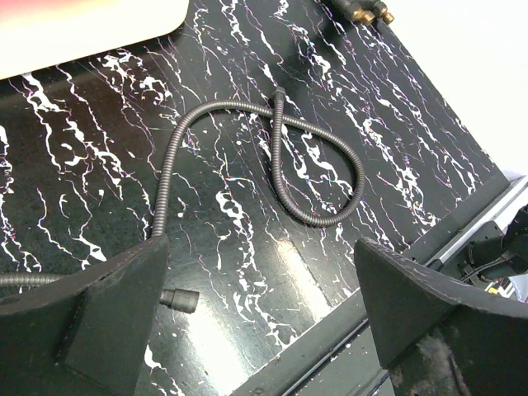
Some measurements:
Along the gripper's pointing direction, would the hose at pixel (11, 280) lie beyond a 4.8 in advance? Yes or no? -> No.
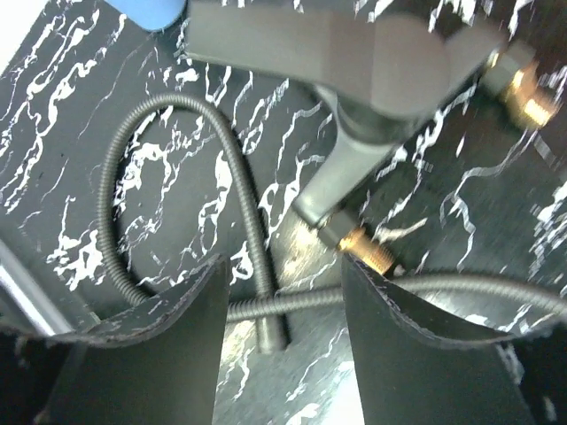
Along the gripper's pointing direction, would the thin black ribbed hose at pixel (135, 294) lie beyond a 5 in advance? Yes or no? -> No.
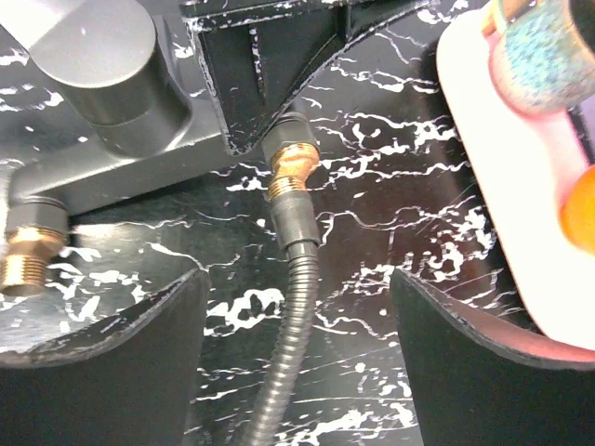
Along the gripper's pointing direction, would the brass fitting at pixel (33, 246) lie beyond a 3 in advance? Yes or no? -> No.
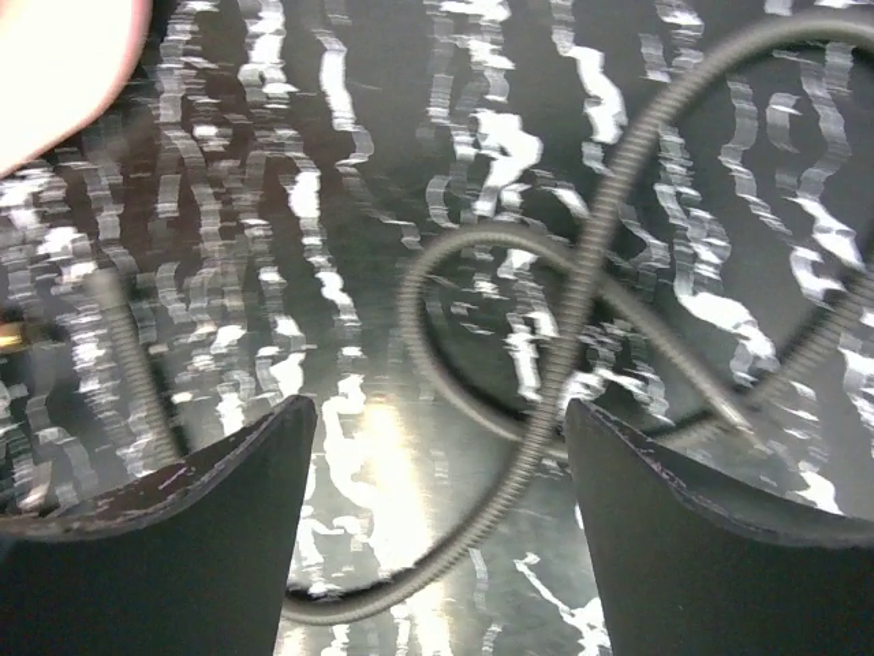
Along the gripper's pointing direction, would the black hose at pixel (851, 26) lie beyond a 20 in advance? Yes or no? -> No.
